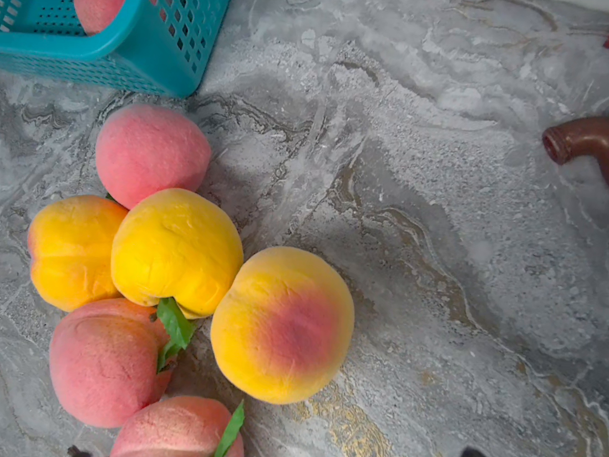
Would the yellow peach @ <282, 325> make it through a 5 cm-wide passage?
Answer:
no
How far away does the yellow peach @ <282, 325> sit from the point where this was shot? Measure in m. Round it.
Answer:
about 0.18 m
